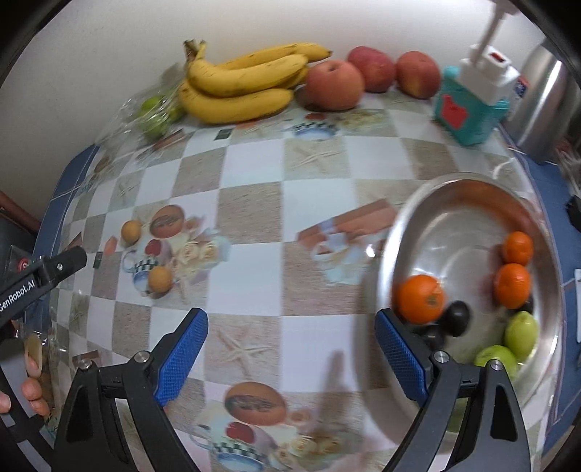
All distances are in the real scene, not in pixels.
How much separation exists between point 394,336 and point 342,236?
10.8cm

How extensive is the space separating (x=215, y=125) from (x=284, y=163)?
0.14 meters

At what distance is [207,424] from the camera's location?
0.463 ft

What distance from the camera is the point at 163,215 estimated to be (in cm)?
22.1

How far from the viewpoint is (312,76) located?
202mm

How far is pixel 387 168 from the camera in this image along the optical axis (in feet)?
0.65

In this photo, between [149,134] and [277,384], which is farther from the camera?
[149,134]

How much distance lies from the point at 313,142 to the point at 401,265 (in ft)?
0.51

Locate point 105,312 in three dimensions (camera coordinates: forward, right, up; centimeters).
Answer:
(19.4, -22.3, -7.5)

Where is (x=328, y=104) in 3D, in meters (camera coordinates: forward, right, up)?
(0.222, 0.047, 0.173)

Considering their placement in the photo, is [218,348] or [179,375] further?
[218,348]

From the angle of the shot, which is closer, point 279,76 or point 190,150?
point 279,76

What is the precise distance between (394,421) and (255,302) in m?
0.15

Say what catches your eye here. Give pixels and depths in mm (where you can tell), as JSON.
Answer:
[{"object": "steel bowl", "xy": [410, 232], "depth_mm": 152}, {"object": "steel canister", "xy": [545, 97]}]

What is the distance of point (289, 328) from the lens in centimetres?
16.4

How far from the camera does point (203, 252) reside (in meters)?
0.20

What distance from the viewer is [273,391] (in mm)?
148

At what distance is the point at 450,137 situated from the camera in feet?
0.67
